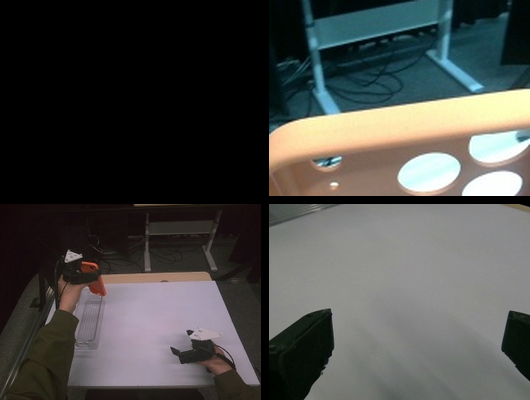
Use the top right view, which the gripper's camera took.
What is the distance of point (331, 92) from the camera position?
1716 millimetres

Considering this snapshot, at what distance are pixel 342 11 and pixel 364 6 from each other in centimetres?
12.3

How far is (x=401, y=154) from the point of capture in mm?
76

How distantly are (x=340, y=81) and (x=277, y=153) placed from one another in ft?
5.77

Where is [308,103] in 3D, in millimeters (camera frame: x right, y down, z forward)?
(-461, 28, 1652)

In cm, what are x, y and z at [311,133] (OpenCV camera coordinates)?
(-1.8, 0.7, 6.7)

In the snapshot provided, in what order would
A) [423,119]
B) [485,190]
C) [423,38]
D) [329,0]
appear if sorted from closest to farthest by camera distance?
[423,119] < [485,190] < [329,0] < [423,38]

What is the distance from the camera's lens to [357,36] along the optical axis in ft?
5.44

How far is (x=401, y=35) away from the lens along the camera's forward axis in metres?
2.21

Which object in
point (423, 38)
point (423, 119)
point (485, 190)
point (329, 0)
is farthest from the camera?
point (423, 38)

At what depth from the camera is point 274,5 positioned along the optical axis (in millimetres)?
1677

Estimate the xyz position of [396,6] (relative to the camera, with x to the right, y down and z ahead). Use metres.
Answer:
(-0.017, -0.448, 1.668)

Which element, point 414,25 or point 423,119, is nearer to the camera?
point 423,119

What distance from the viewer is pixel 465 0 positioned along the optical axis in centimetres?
225.4

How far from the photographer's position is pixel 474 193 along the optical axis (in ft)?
1.19

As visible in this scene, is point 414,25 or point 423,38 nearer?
point 414,25

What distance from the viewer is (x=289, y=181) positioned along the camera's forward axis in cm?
7.7

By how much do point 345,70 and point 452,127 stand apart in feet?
6.14

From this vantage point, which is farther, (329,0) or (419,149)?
(329,0)

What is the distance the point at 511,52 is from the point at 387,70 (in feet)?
2.19

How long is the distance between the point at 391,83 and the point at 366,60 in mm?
292

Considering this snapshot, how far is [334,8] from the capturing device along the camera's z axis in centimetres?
171.9
